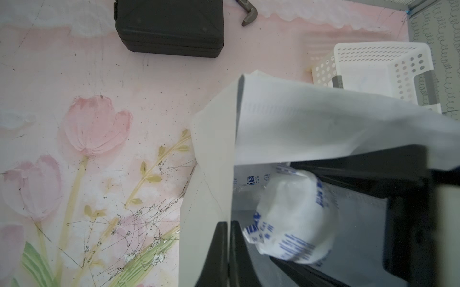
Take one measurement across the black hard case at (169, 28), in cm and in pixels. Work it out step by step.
Physical size ~ 18.4 cm
Opposite edges: (116, 28), (224, 28)
Size in the image = 224 - 116 = 108 px
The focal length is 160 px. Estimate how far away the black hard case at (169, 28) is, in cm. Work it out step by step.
Depth = focal length * physical size / size in the image = 160 * 18.4 / 108 = 27.3 cm
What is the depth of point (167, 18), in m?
0.283
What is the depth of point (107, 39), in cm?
31.8
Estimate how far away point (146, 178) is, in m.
0.317
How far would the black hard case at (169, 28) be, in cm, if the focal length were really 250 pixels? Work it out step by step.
Depth = focal length * physical size / size in the image = 250 * 18.4 / 108 = 42.6 cm
